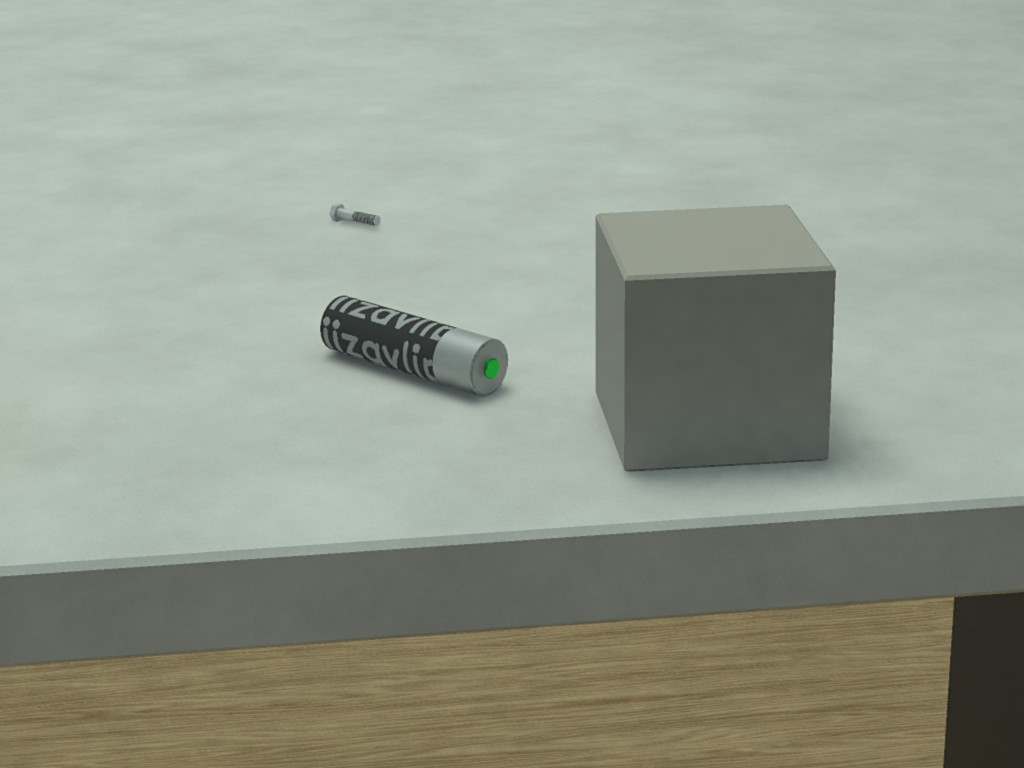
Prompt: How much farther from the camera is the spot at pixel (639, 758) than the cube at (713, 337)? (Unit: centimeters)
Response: 166.6

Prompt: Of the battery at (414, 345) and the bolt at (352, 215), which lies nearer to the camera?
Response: battery

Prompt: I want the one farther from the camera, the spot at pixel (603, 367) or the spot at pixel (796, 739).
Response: spot at pixel (796, 739)

